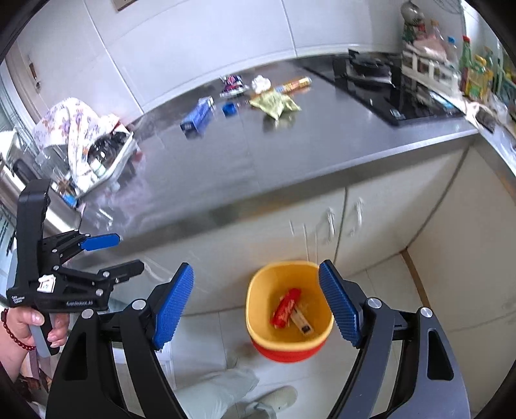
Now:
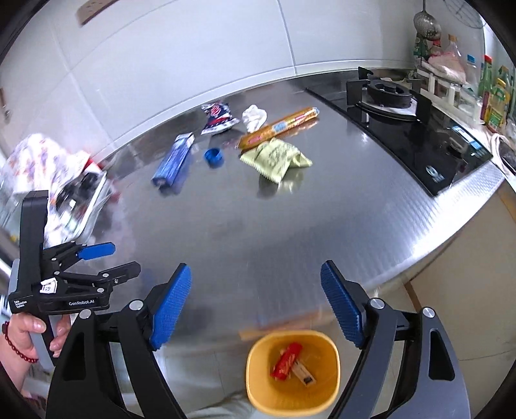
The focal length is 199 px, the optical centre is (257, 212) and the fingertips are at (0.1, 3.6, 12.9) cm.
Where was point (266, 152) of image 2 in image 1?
[267, 98]
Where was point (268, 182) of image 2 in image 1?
[268, 118]
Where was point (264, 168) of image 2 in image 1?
[265, 108]
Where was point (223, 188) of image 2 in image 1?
[236, 126]
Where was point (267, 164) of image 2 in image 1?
[268, 105]
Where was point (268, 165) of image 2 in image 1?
[268, 106]
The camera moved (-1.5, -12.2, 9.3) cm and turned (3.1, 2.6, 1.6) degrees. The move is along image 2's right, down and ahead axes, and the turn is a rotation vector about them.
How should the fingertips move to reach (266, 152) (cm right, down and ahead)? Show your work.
In image 1: (267, 98)
Lens distortion: too large to triangulate
Estimated depth ≈ 26.0 cm
Right of the camera ≈ 1.2 cm
Down from the camera ≈ -8.1 cm
Offset = (right, down, depth) - fingertips = (1.2, -8.1, 26.0) - (0.1, 3.6, 12.9) = (1.1, -11.7, 13.1) cm
Between the fingers? no
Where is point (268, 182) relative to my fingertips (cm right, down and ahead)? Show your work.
In image 1: (268, 118)
Lens distortion: too large to triangulate
Estimated depth ≈ 28.7 cm
Right of the camera = (x - centre x) * depth / focal length = (268 - 257) * 28.7 / 199 = 1.6 cm
Down from the camera = (y - centre y) * depth / focal length = (182 - 212) * 28.7 / 199 = -4.3 cm
Offset = (right, down, depth) - fingertips = (1.6, -4.3, 28.7) - (0.1, 3.6, 12.9) = (1.5, -7.9, 15.8) cm
Between the fingers? no
